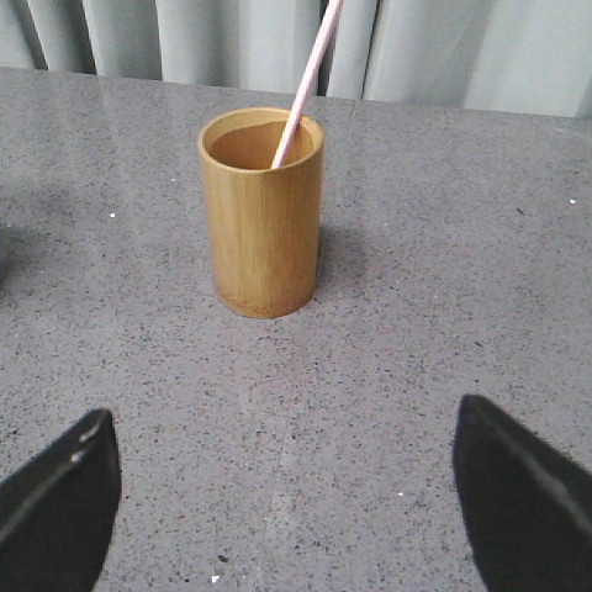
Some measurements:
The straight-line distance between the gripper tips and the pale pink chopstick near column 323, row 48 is 34 centimeters.
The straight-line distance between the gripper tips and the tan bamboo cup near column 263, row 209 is 27 centimeters.
